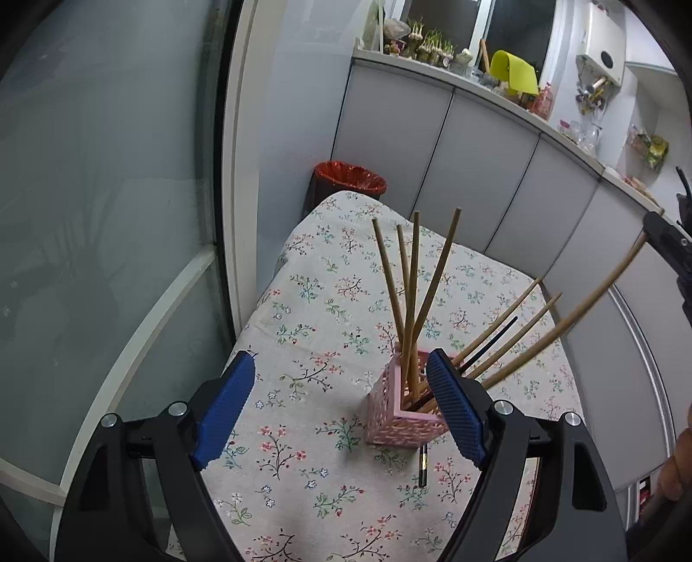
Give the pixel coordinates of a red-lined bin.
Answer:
(349, 182)

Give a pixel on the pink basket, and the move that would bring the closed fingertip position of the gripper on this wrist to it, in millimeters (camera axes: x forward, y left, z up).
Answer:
(398, 415), offset (59, -45, -68)

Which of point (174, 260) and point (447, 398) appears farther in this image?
point (174, 260)

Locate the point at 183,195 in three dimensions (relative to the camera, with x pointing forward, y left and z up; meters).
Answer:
(0.179, 0.127, 0.073)

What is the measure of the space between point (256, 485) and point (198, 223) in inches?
10.04

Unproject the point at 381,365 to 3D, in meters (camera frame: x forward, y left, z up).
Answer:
(0.335, -0.053, -0.105)

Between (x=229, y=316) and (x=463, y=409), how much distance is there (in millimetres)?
288

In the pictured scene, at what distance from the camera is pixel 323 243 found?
0.465m

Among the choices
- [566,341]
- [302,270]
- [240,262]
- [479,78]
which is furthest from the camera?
[479,78]

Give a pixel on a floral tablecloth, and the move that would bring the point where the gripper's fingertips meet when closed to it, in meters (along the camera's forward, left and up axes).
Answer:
[312,311], offset (0.243, 0.041, -0.002)

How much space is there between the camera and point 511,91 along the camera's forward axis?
2.926ft

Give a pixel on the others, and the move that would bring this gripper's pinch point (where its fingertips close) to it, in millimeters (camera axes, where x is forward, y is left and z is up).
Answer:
(413, 303), offset (88, -61, 20)

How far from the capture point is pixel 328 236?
0.480 m

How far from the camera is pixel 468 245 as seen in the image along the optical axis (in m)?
1.129

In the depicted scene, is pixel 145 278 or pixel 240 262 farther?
pixel 240 262

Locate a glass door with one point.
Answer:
(108,216)

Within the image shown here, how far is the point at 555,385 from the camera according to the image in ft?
1.149

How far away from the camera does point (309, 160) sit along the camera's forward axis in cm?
79.3

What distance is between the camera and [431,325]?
40.5cm

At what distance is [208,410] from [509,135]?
117.0cm

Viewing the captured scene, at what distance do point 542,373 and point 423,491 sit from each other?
1.072ft

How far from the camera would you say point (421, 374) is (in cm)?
25.8
